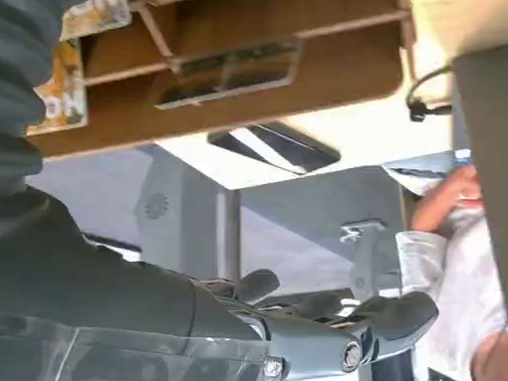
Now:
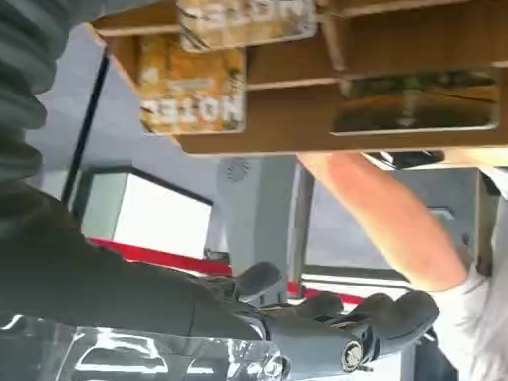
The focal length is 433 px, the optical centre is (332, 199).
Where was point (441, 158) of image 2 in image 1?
[337, 159]
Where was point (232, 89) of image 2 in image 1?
[71, 85]
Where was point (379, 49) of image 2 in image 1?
[201, 34]
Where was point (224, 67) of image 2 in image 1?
[62, 66]
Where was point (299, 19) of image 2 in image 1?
[115, 9]
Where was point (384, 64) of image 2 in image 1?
[207, 46]
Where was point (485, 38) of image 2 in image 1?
[288, 15]
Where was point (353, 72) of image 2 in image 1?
[180, 56]
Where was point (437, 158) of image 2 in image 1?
[334, 159]
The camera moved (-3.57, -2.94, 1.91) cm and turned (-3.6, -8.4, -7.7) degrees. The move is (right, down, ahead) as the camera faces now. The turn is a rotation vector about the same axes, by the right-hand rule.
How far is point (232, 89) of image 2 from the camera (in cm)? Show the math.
Match in image 1: (71, 85)
Lens distortion: small
Corrected for the turn = (71, 85) rotated by (3.6, 8.4, 7.7) degrees = (165, 36)
Disparity in x = 165 − 232 = -67 px
Pixels from centre = 165 − 332 = -167 px
Depth = (focal length × move right − pixels from centre × move ahead) ÷ disparity = (433 × (-3.57) − (-167) × 1.91) ÷ (-67) = (-1545.81 − (-318.97)) ÷ (-67) = -1226.84 ÷ (-67) = 18.3 cm
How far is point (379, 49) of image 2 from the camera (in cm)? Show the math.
Match in image 1: (201, 34)
Lens distortion: small
Corrected for the turn = (201, 34) rotated by (3.6, 8.4, 7.7) degrees = (290, -5)
Disparity in x = 290 − 379 = -89 px
Pixels from centre = 290 − 332 = -42 px
Depth = (focal length × move right − pixels from centre × move ahead) ÷ disparity = (433 × (-3.57) − (-42) × 1.91) ÷ (-89) = (-1545.81 − (-80.22)) ÷ (-89) = -1465.59 ÷ (-89) = 16.5 cm
